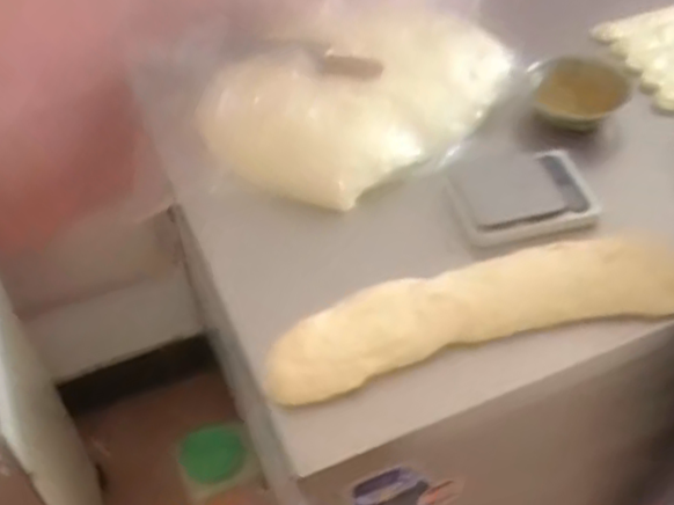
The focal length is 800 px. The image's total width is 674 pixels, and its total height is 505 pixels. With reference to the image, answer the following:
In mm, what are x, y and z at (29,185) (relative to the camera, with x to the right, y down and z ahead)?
(-532, -115, 1415)

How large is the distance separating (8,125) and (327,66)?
0.57 m

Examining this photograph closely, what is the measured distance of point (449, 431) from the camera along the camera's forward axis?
0.90m

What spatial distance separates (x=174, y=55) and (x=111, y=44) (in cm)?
10.1

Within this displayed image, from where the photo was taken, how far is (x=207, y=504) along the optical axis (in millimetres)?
1464

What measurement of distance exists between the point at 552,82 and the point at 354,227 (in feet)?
1.18

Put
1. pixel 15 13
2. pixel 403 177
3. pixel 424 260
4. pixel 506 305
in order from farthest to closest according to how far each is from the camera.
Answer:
pixel 15 13 → pixel 424 260 → pixel 403 177 → pixel 506 305

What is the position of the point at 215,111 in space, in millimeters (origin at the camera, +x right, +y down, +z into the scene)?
(-175, -204, 1172)

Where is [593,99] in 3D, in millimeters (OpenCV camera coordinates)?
(390, -233, 1206)

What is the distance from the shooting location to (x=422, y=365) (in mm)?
891

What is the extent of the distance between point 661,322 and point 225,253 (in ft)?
2.08

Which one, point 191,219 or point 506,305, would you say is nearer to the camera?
point 506,305

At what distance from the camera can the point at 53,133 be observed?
1395mm

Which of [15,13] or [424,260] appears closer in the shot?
[424,260]

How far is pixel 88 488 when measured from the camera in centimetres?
147.5

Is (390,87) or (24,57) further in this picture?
(24,57)

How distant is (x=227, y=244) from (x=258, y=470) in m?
0.47

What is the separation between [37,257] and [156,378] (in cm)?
31.6

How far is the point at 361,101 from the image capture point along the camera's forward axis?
44.98 inches

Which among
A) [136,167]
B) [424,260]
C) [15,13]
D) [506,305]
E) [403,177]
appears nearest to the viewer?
[506,305]

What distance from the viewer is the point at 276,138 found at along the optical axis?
43.09 inches

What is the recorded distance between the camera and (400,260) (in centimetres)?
115.7

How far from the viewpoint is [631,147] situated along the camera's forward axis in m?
1.09
